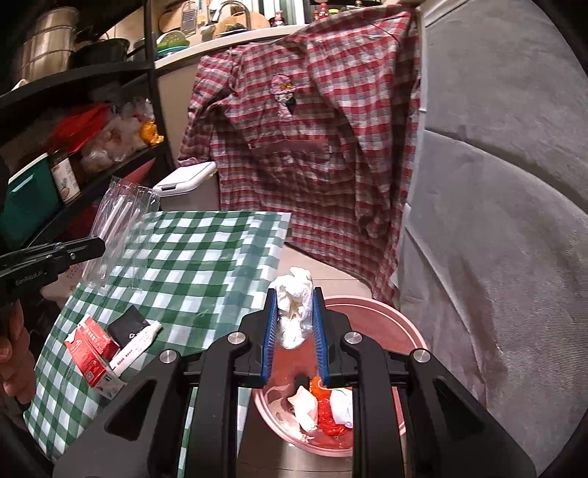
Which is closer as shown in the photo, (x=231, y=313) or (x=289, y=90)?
(x=231, y=313)

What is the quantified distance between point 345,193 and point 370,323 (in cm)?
38.8

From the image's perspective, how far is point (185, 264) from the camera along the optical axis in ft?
1.288

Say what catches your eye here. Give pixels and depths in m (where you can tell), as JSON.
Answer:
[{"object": "red carton", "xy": [94, 353]}, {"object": "crumpled white tissue", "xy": [294, 309], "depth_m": 0.124}, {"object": "pink bin", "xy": [412, 335], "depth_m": 0.287}, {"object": "white tube", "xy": [136, 348], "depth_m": 0.244}]

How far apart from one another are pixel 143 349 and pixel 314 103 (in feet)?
2.121

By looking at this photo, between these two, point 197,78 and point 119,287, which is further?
point 197,78

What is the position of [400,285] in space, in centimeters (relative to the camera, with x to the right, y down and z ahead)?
(22.1, 9.1, 42.6)

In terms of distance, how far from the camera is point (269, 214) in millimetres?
510

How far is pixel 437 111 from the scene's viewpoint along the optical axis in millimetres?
249

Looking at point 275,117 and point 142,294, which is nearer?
point 142,294

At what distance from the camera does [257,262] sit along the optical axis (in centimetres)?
38.5

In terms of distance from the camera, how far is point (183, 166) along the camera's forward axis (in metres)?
0.802

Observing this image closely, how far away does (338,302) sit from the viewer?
355 mm

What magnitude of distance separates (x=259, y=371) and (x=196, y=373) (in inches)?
0.91

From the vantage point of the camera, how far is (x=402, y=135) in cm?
38.9

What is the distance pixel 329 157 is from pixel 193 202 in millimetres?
459

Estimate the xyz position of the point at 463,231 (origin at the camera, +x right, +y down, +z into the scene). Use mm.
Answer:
(209, -12, 220)

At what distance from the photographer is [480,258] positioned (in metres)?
0.185
